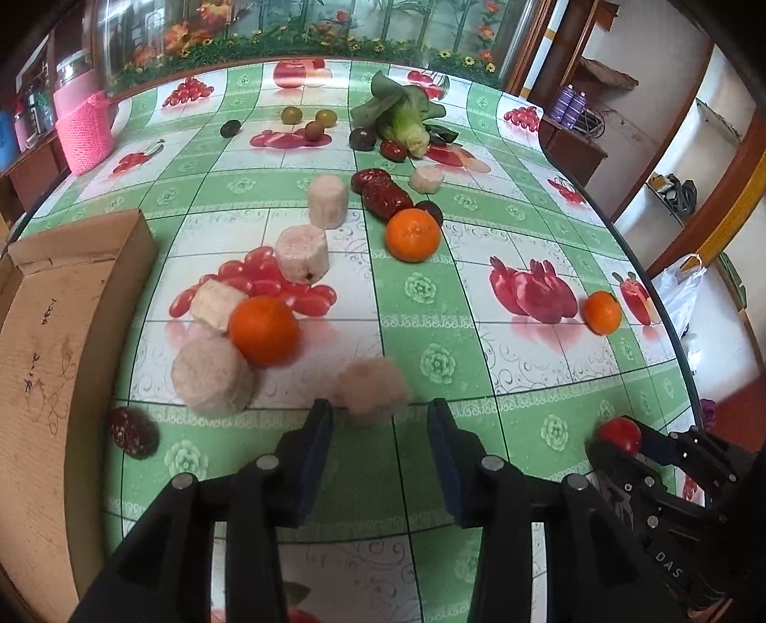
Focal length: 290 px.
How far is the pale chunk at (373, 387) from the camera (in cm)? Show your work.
Actual size ≈ 2.9 cm
Opposite edges: (346, 408), (399, 368)
Size in pixels = sqrt((399 - 346)^2 + (408 - 368)^2) = 66 px
Depth = focal length * actual size / size in pixels = 290 * 2.9 / 66 = 12.7 cm
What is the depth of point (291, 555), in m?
0.090
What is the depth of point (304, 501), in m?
0.068
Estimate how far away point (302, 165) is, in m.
0.223
